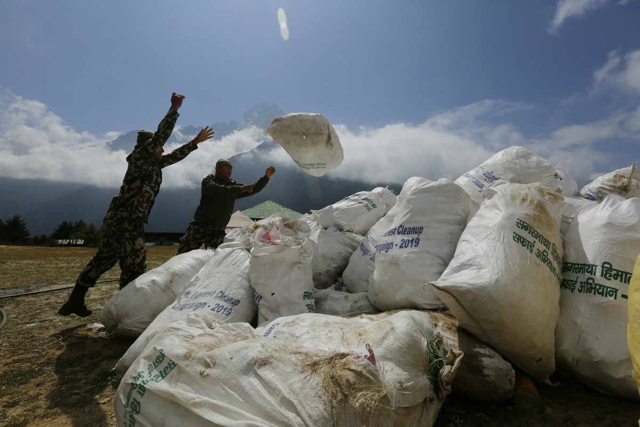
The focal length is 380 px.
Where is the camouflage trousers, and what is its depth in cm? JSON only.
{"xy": [116, 253], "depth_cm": 297.6}
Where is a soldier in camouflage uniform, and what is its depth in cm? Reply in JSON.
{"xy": [132, 209], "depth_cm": 299.8}
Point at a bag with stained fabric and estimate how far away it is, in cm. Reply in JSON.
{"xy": [509, 275], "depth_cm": 164.0}
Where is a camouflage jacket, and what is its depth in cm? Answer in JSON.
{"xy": [145, 176], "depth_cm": 305.6}
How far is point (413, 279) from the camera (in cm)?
198.7
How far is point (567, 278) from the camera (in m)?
1.93
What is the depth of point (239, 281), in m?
2.30
